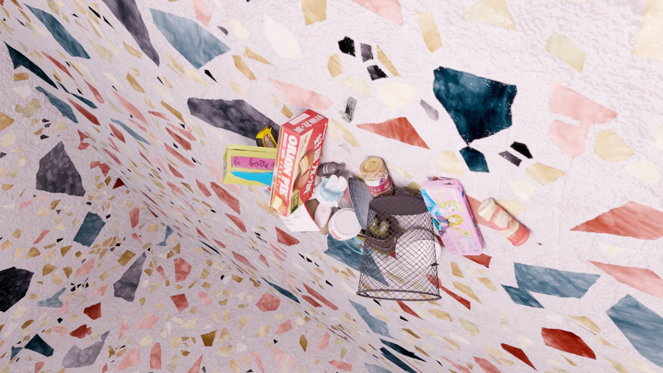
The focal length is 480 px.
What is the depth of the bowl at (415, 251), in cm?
120.3
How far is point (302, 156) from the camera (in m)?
1.080
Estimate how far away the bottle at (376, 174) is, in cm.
109.4
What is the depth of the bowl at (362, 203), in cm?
117.8
